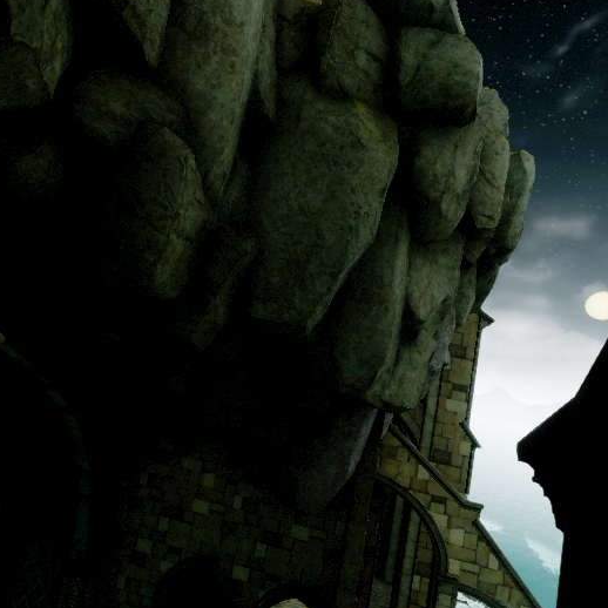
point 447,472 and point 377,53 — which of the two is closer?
point 377,53

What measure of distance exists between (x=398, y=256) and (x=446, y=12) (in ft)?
18.0

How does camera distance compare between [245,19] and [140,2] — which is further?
[245,19]

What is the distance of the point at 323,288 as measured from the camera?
27.2 feet

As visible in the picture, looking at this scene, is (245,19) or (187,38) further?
(245,19)

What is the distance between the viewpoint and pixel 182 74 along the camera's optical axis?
21.5 feet

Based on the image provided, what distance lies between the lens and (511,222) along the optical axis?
12.9 meters

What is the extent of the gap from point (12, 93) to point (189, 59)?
3.13 m

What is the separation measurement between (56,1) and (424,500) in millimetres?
16882

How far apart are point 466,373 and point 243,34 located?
1760 cm

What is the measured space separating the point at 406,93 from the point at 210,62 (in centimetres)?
466

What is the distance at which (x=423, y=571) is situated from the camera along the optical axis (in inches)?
699

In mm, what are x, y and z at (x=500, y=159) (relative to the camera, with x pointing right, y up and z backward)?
(5353, 3925, -10732)

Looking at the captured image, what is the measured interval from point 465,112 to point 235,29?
5356mm

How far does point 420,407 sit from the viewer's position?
19.2m

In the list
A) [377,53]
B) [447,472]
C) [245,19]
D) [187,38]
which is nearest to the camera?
[187,38]

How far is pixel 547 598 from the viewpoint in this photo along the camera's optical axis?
6722 centimetres

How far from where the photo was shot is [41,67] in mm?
4312

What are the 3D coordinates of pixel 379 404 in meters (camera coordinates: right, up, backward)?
(2.05, -2.76, -10.18)

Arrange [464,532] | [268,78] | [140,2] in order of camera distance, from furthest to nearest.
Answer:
1. [464,532]
2. [268,78]
3. [140,2]

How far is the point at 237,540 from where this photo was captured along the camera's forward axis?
11.2 m

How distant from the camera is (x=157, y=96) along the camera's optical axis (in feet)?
20.3

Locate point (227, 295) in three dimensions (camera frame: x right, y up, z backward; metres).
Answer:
(-1.64, 0.17, -7.93)
